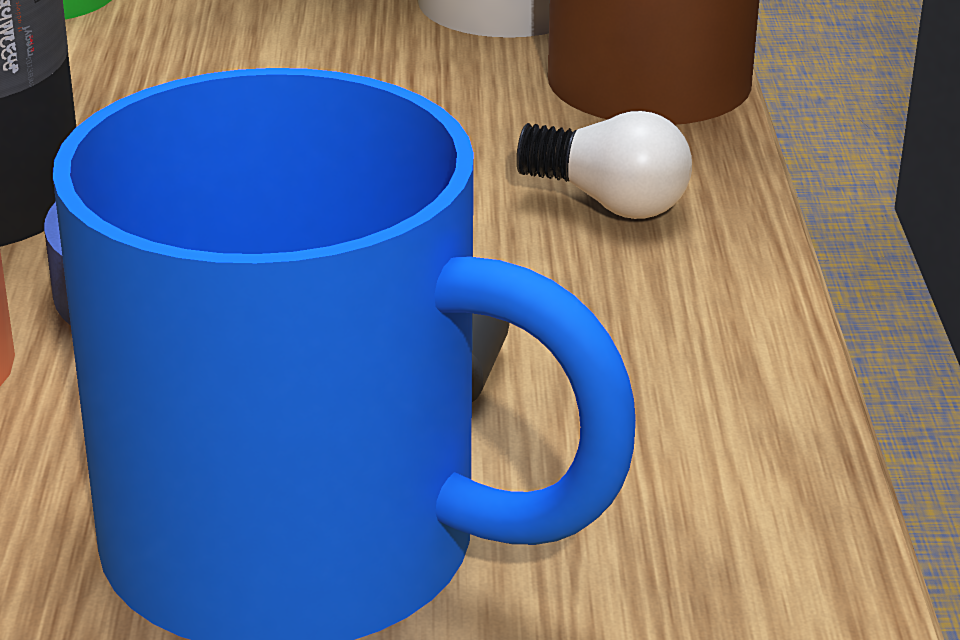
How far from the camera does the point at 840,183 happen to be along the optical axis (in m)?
1.896

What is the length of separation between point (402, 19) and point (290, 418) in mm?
297

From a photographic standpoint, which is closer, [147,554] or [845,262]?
[147,554]

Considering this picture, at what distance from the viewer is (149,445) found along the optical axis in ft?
1.156

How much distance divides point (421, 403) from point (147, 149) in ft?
0.252

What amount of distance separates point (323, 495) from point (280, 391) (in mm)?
24

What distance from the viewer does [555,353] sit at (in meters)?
0.342

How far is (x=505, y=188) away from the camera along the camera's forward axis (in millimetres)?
525

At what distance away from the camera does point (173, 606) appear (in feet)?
1.216

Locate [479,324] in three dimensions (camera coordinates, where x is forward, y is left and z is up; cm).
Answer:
(43.9, 0.0, -0.1)

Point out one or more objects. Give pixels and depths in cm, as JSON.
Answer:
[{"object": "bulb", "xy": [613, 161], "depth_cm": 49.6}]

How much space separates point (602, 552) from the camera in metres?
0.396

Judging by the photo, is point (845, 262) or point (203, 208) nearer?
point (203, 208)

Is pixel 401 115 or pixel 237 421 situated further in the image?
pixel 401 115

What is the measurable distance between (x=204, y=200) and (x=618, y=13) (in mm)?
182

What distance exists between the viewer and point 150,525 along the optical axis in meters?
0.363

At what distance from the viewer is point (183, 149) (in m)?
0.389

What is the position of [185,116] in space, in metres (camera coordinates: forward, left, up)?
(0.386, 0.057, 0.040)
